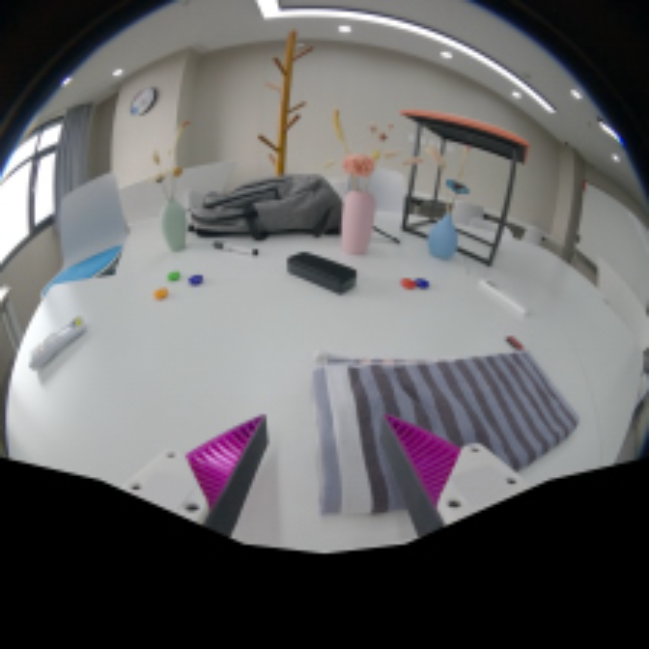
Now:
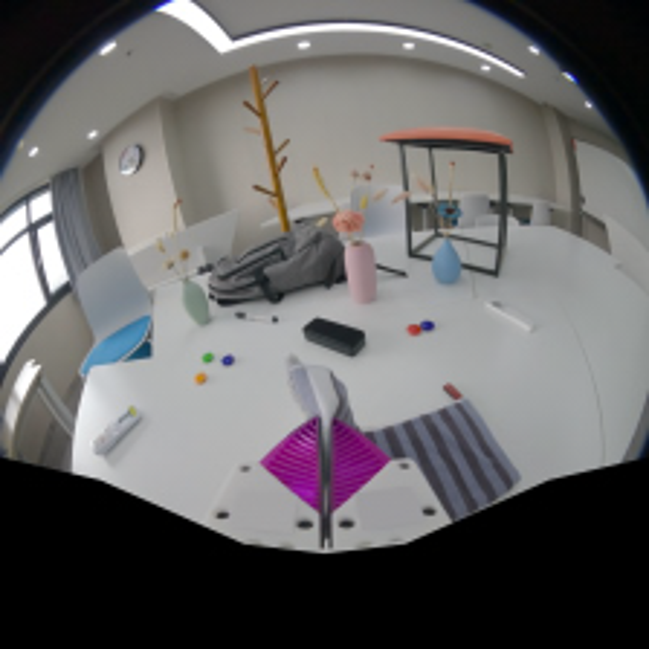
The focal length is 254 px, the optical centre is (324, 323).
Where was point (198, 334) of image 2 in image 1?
[169, 258]
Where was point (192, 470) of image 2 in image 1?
[125, 392]
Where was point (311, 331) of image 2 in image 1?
[297, 262]
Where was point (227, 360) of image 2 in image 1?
[195, 280]
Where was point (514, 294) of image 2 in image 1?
[506, 283]
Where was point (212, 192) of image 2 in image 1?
[212, 147]
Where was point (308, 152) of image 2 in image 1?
[316, 126]
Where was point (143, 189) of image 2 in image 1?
[147, 132]
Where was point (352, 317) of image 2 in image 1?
[340, 262]
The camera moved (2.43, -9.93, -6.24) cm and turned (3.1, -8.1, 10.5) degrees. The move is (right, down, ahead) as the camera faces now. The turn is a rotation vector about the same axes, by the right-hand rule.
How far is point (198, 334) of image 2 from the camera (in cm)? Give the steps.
In image 1: (169, 258)
Lens distortion: too large to triangulate
Depth by eye ≈ 66.2 cm
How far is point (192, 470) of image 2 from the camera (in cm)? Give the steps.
In image 1: (125, 392)
Lens distortion: too large to triangulate
Depth by eye ≈ 30.8 cm
